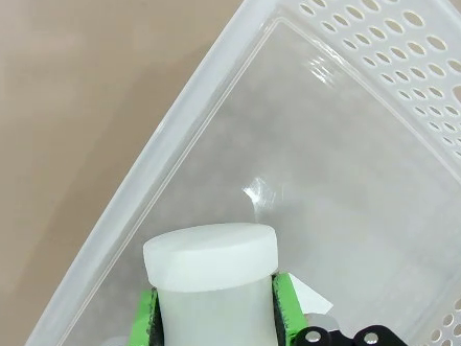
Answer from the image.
How long is the white cap in actual size?
The estimated length of the white cap is 1.8 in.
Can you tell how far the white cap is from the camera?
The white cap sits 4.6 in from the camera.
